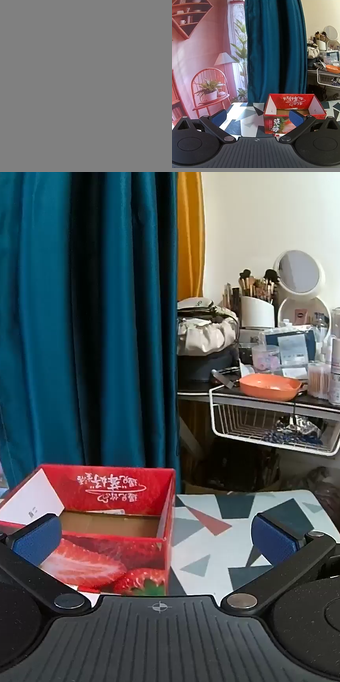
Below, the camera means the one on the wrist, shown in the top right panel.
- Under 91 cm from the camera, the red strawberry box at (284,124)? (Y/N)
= Y
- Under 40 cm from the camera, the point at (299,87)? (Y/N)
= N
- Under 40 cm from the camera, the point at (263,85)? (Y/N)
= N
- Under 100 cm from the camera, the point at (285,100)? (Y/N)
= Y
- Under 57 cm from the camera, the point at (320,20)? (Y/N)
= N
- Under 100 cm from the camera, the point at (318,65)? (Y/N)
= Y
